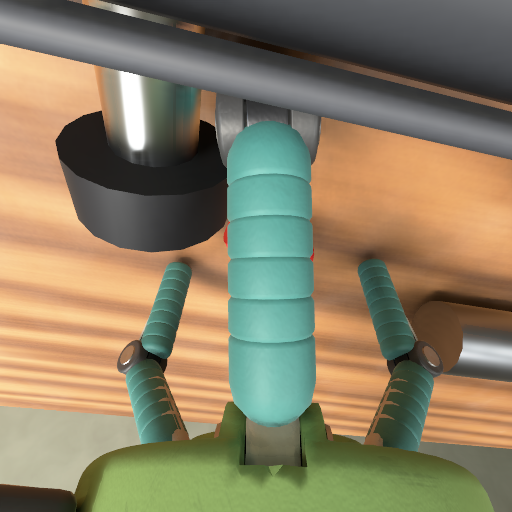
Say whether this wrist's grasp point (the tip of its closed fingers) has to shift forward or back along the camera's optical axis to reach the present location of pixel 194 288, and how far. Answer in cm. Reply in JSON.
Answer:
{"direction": "forward", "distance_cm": 4.5}

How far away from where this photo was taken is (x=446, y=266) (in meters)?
0.16

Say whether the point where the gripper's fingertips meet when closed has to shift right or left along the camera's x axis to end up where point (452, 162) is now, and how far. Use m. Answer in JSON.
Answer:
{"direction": "right", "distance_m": 0.069}

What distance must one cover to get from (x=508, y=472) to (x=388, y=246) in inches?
227.74

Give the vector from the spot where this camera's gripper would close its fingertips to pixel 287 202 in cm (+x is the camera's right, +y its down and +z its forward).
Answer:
(-0.3, 0.7, -9.1)

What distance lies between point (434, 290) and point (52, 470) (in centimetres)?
421.7

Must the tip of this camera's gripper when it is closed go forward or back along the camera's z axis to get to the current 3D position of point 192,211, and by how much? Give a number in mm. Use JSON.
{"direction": "back", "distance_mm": 69}

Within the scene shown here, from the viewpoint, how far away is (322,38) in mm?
31

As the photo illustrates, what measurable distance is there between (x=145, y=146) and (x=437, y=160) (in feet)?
0.35

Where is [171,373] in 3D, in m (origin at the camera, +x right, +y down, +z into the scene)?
(-0.081, 0.112, 0.277)

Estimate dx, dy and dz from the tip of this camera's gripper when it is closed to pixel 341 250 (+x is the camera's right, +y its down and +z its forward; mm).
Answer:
(37, 12, 17)

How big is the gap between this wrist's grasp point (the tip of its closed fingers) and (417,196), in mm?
63

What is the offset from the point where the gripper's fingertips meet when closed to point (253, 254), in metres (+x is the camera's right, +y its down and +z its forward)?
(-0.008, 0.014, -0.090)

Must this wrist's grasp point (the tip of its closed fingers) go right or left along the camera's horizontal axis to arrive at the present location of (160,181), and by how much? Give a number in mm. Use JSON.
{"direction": "left", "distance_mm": 27}

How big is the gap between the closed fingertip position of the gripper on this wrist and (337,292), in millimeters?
71

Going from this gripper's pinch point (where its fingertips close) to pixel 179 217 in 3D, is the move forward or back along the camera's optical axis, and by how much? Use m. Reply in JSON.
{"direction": "back", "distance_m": 0.070}

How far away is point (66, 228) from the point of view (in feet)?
0.47

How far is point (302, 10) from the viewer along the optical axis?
28 millimetres

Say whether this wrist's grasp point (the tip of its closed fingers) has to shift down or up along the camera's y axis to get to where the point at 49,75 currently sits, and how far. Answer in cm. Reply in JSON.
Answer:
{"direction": "up", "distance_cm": 4.4}

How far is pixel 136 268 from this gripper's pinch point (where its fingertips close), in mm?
85
